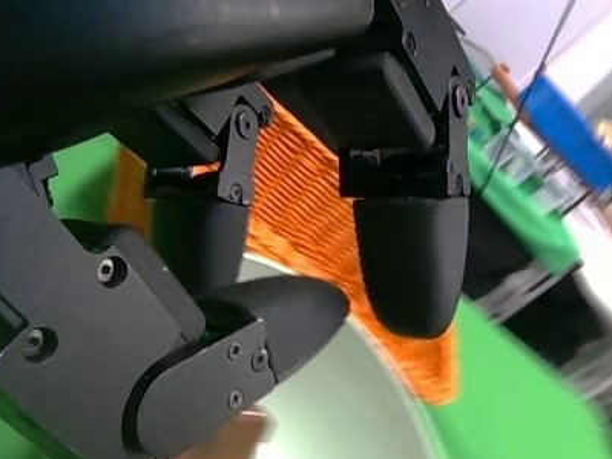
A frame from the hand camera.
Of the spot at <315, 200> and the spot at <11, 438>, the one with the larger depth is the spot at <315, 200>.
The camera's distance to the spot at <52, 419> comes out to 0.081 metres.
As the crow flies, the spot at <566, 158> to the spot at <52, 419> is 1.149 metres.
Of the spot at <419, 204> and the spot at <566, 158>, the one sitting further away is the spot at <566, 158>.
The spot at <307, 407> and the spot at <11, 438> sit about 0.148 metres from each other.
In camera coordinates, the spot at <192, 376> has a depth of 0.096 metres.
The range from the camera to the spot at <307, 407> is 0.357 metres.
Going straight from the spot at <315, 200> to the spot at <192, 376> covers 0.434 metres.
